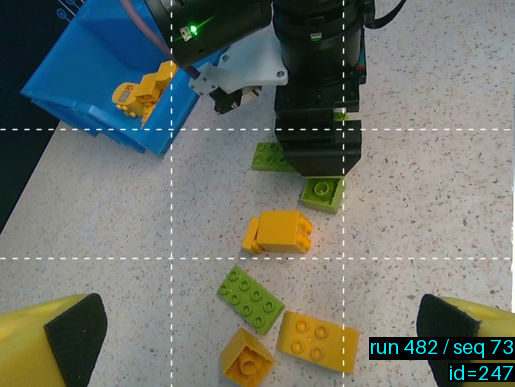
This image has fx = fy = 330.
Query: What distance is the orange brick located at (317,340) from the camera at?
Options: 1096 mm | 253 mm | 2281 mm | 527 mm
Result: 253 mm
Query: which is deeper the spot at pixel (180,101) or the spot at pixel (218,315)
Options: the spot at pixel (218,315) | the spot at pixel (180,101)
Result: the spot at pixel (180,101)
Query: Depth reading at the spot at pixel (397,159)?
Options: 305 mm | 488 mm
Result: 305 mm
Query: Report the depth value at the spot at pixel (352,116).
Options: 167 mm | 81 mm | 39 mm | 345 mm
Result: 345 mm
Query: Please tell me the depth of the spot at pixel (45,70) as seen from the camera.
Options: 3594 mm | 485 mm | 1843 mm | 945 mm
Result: 485 mm
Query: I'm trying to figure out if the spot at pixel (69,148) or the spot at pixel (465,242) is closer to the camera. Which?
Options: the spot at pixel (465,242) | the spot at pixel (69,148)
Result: the spot at pixel (465,242)
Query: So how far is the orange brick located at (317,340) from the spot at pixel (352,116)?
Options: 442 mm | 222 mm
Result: 222 mm
